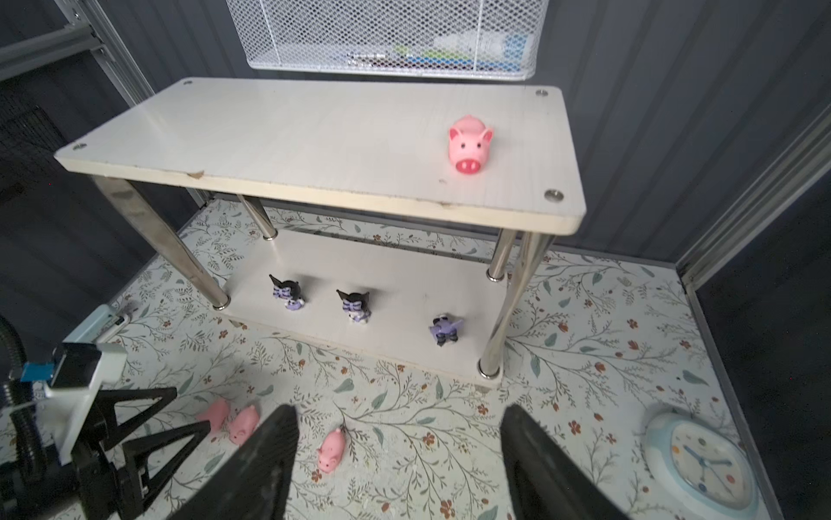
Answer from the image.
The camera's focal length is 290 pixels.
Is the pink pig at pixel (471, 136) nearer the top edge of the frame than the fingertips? yes
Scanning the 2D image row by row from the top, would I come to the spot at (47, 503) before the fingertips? no
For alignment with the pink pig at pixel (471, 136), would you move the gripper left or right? right
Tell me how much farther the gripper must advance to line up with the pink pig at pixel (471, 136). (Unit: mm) approx. 161 millimeters
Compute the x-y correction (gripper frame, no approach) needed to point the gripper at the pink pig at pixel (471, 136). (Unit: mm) 54 millimeters to the right; 64 millimeters up
